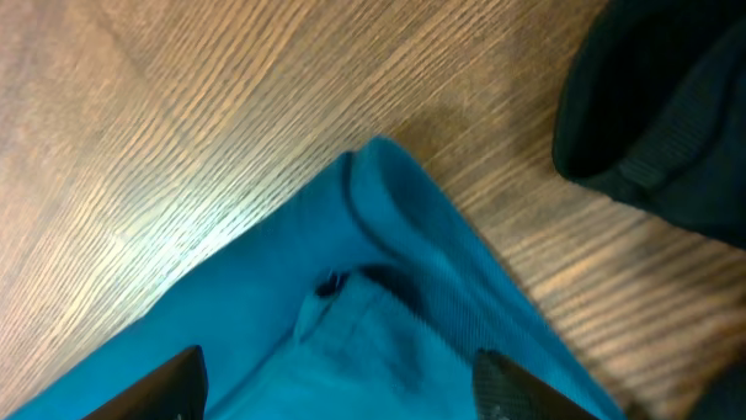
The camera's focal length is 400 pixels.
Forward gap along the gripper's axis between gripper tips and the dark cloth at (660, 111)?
2.5 cm
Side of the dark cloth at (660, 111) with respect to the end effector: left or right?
Right
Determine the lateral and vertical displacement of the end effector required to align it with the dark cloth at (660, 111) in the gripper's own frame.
Right 7.4 cm, up 5.6 cm
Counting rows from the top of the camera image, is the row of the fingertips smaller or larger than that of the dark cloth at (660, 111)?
Larger
